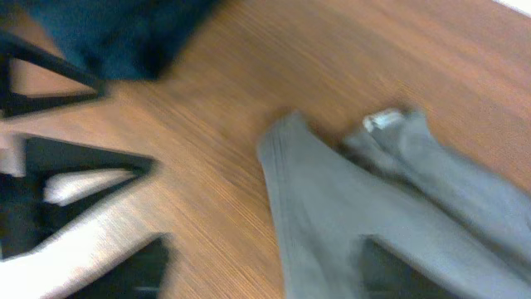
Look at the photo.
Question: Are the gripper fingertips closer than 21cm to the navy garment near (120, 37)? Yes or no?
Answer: no

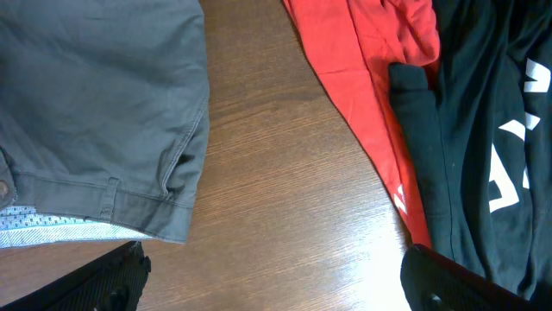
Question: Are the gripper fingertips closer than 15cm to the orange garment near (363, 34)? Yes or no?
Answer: no

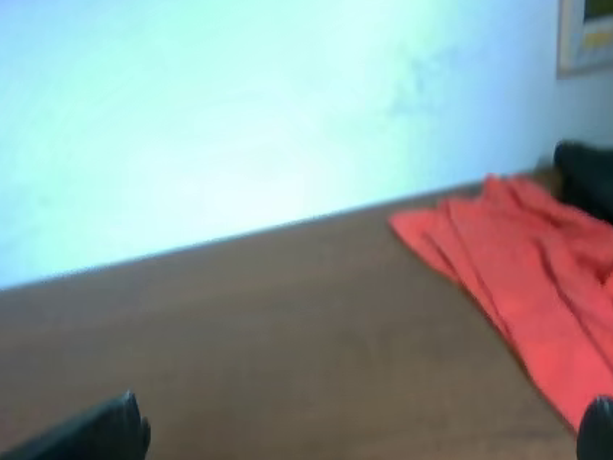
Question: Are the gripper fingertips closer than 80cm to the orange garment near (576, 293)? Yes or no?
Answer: yes

